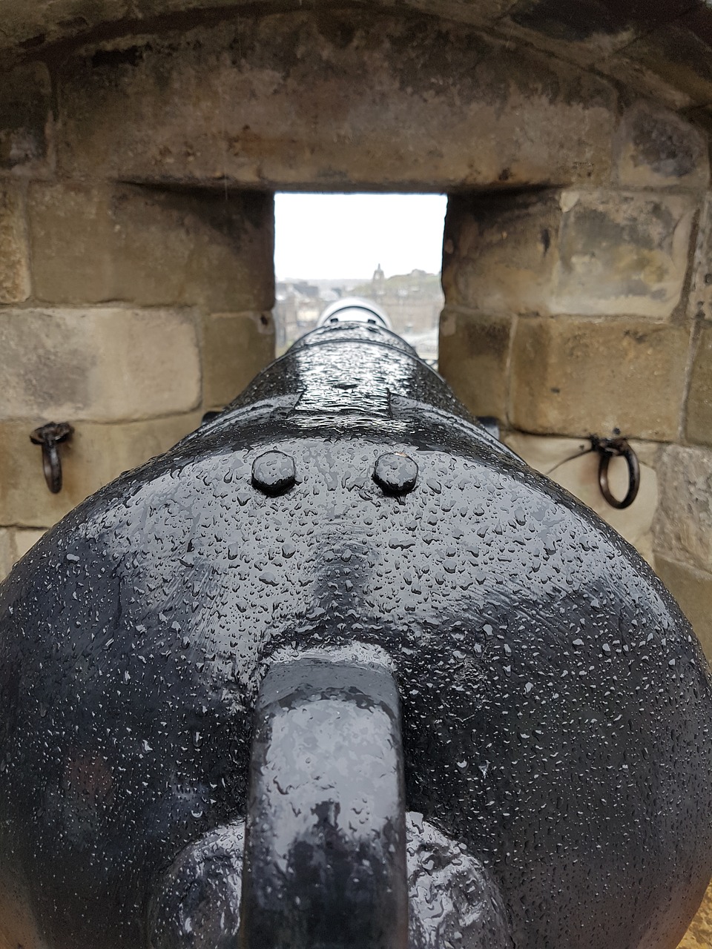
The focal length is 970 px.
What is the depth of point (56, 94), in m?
2.342
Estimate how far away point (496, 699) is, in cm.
113.2
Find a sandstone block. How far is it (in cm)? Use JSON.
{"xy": [332, 105], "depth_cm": 233.2}
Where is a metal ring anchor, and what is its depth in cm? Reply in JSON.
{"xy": [603, 468], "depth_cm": 257.3}
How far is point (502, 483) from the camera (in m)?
1.183
